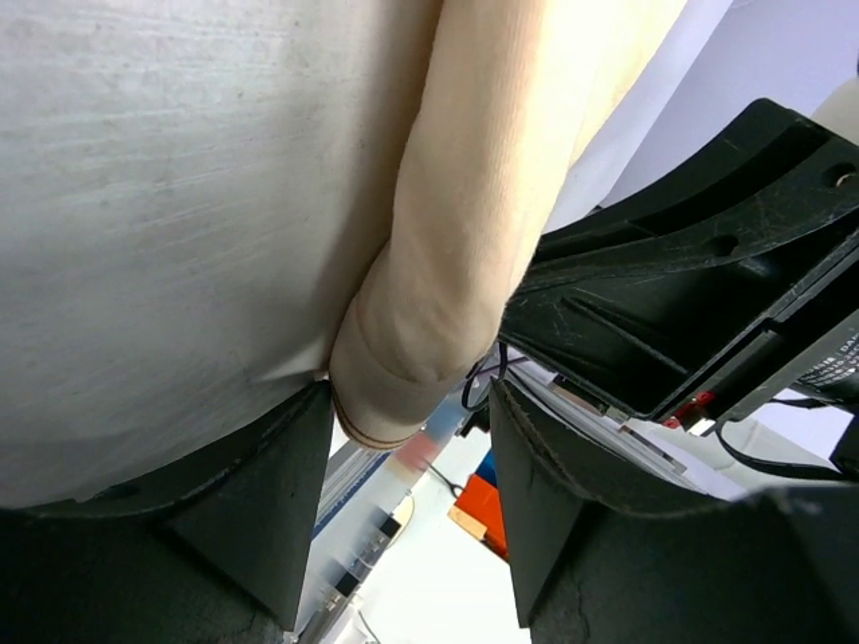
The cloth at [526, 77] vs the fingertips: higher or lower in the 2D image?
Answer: In the 2D image, the cloth at [526, 77] appears higher than the fingertips.
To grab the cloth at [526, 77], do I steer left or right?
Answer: Right, that's it.
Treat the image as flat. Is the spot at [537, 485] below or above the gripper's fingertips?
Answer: In the image, the spot at [537, 485] is below the gripper's fingertips.
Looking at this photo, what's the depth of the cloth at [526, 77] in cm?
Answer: The cloth at [526, 77] sits about 8.3 cm away.
